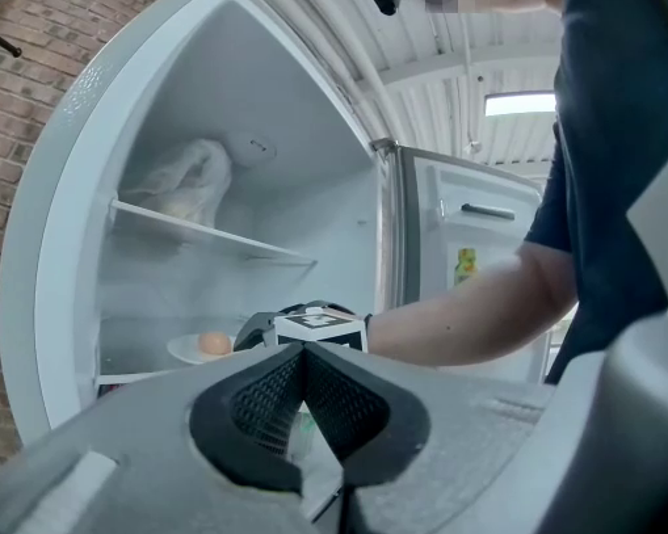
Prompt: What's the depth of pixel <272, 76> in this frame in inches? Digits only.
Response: 7.7

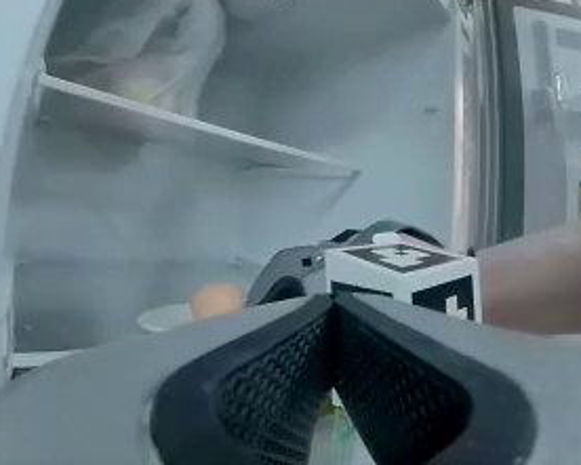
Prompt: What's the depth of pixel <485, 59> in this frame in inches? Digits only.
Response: 12.8

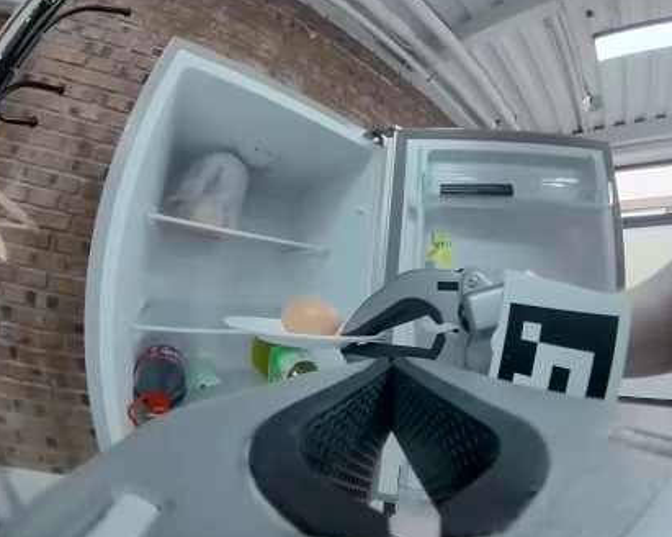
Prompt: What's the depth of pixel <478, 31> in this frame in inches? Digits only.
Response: 38.2

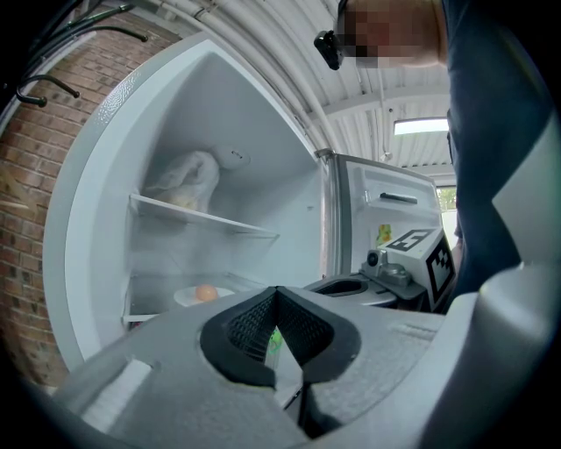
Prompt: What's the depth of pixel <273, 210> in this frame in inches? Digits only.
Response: 19.6

